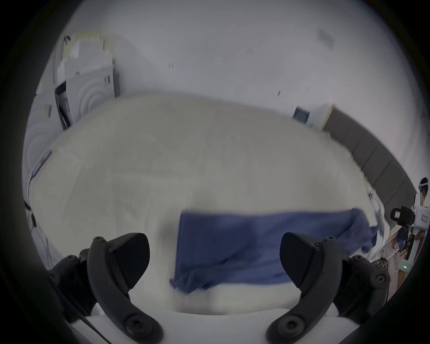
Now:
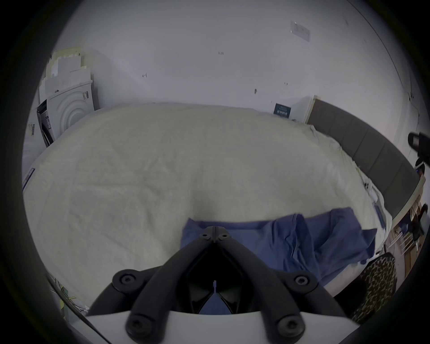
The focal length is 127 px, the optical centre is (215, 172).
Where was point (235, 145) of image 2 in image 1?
[270, 146]
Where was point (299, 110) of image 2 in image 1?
[317, 116]
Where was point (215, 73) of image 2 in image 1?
[243, 71]
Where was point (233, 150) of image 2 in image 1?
[270, 151]
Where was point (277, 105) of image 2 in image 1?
[297, 108]
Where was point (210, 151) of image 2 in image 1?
[253, 150]
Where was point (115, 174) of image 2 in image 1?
[168, 163]
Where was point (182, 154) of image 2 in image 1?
[230, 150]
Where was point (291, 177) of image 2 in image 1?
[314, 179]
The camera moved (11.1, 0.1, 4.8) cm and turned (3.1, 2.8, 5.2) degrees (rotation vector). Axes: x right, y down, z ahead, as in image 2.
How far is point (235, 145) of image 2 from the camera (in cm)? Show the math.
In image 1: (270, 146)
Lens distortion: too large to triangulate
Depth ~ 41.3 cm
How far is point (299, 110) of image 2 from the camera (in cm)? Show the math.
In image 1: (317, 116)
Lens distortion: too large to triangulate
Depth ~ 100.0 cm
